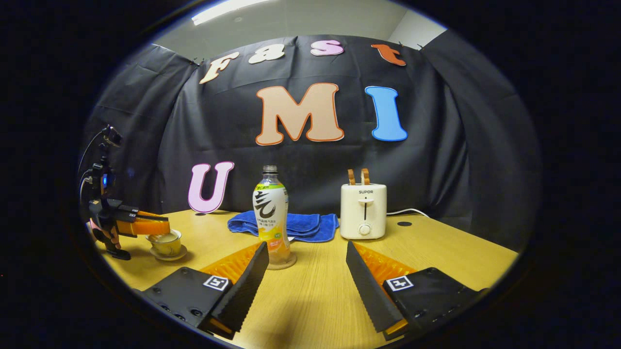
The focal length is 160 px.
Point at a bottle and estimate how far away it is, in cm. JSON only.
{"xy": [270, 213], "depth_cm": 24.5}
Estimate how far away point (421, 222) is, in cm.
43.4
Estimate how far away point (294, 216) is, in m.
0.57
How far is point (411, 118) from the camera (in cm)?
52.9
